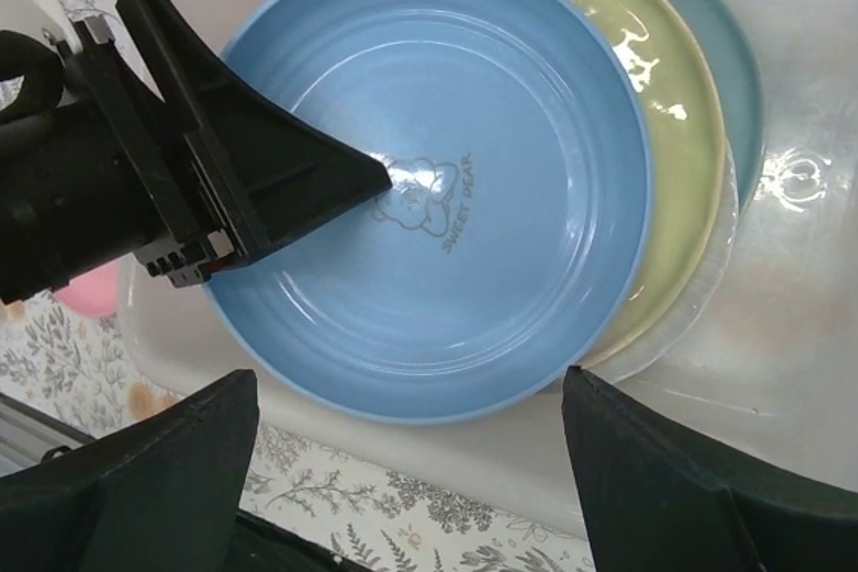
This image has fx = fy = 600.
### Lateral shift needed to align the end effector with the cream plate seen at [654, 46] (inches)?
4.0in to the right.

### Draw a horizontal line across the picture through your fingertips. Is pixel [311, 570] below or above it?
Below.

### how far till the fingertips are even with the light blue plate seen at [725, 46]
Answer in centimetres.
20.0cm.

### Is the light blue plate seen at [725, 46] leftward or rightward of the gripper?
Right.

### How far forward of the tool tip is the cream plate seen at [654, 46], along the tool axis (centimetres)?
16.3cm.

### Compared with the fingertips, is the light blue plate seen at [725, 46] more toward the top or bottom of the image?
Top.

